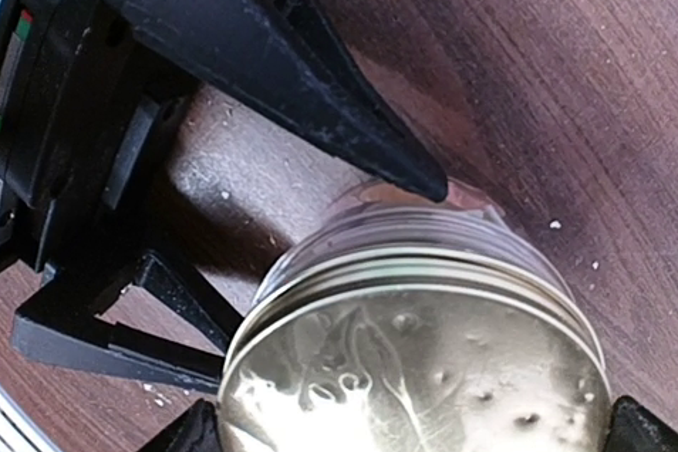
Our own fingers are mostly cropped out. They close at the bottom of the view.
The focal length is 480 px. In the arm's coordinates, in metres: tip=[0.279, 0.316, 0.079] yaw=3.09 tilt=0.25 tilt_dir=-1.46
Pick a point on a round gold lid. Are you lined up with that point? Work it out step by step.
Round gold lid: at (410, 398)
Going straight down, the gripper lands at: (414, 433)
Gap right in the image ~ -0.001 m
Gap up in the image ~ 0.015 m
Image right, in the arm's axes = (cos(yaw), sin(yaw)) = (cos(3.09), sin(3.09)) = (-0.999, 0.052)
Image up, in the arm's axes = (-sin(yaw), cos(yaw)) = (-0.052, -0.999)
Move = gap right * image right + gap up * image up = -0.001 * (-0.999, 0.052) + 0.015 * (-0.052, -0.999) = (0.000, -0.015) m
Target = tip + move = (0.279, 0.316) + (0.000, -0.015) = (0.279, 0.301) m
Length of the move = sqrt(0.000**2 + (-0.015)**2) = 0.015 m
Lined up (within 0.02 m)? 0.015 < 0.02, so yes
